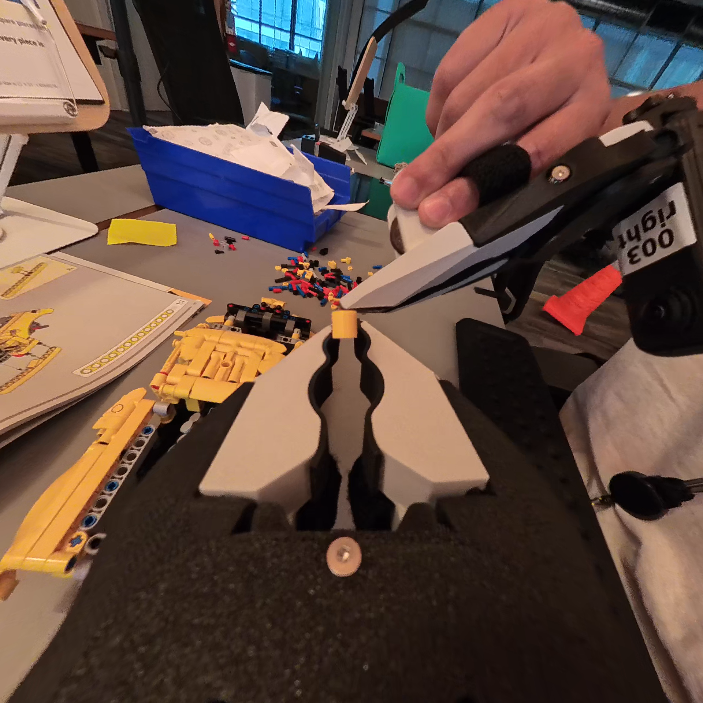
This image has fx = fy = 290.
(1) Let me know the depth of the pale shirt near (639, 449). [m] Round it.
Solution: I'd estimate 0.24 m.
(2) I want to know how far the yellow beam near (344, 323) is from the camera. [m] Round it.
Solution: 0.11 m, roughly.
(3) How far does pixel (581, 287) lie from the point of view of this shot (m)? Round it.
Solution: The depth is 1.95 m.
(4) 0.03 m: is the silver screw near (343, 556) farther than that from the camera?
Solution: Yes.
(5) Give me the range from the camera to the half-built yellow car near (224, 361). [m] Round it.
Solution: It's about 0.19 m away.
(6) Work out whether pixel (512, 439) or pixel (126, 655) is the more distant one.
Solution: Pixel (512, 439), I'd say.
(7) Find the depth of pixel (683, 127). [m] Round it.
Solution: 0.13 m, roughly.
